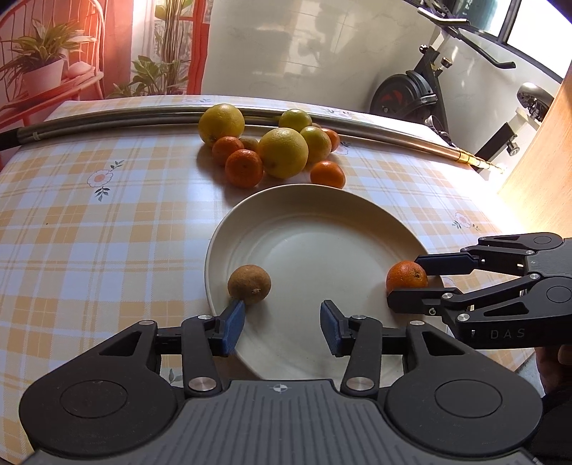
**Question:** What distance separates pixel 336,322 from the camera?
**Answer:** 112mm

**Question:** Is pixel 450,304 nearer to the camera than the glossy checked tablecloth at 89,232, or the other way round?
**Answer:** pixel 450,304

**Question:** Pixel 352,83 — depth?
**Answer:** 1368mm

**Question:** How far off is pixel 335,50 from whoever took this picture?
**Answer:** 1196mm

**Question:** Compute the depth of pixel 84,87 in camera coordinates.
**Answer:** 569mm

